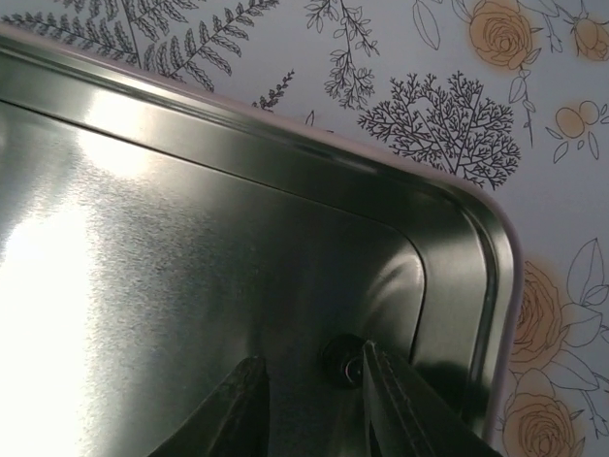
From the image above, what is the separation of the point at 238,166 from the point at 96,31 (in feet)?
0.226

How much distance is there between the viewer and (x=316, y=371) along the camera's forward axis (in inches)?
5.06

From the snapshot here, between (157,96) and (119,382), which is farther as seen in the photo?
(119,382)

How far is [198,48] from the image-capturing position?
0.144 m

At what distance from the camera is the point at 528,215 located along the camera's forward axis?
148mm

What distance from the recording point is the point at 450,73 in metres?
0.154

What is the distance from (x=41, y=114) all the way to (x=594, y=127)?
0.196 meters

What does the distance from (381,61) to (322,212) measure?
6.2 centimetres

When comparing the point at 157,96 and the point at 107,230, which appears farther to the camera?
the point at 107,230

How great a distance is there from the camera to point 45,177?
0.128m

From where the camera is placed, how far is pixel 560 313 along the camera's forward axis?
14.3 cm

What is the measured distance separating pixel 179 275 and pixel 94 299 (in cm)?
2.6

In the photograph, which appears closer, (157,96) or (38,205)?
(157,96)

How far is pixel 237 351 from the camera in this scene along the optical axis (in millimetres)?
127

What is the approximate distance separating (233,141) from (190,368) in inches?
2.70

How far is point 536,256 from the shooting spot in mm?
146

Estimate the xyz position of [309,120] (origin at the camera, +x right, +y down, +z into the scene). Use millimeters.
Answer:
(2, -37, 145)

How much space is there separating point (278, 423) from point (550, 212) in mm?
120

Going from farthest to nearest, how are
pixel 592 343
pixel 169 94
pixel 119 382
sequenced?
pixel 592 343
pixel 119 382
pixel 169 94

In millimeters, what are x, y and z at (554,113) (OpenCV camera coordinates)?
(96, -44, 156)

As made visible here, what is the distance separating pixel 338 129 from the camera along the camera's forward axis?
14.5cm

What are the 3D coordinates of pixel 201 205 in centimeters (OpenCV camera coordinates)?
(-3.2, -0.7, 13.2)

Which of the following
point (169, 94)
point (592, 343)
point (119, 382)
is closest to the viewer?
point (169, 94)
